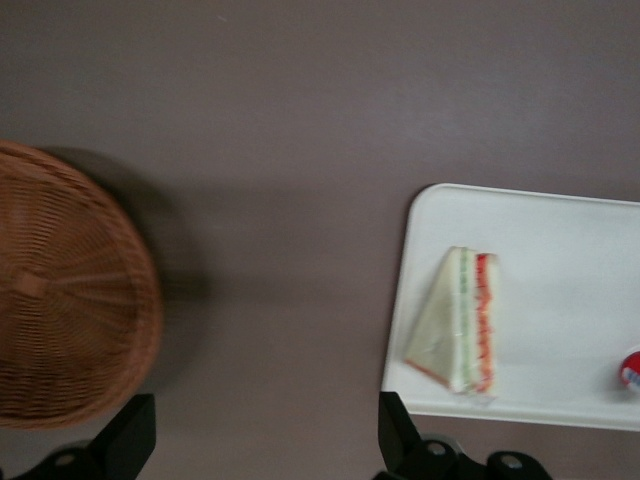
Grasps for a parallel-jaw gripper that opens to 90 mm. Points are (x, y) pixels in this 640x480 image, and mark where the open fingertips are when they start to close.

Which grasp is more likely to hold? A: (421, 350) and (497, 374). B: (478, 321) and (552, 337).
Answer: A

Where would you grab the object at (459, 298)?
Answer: [[421, 328], [504, 321]]

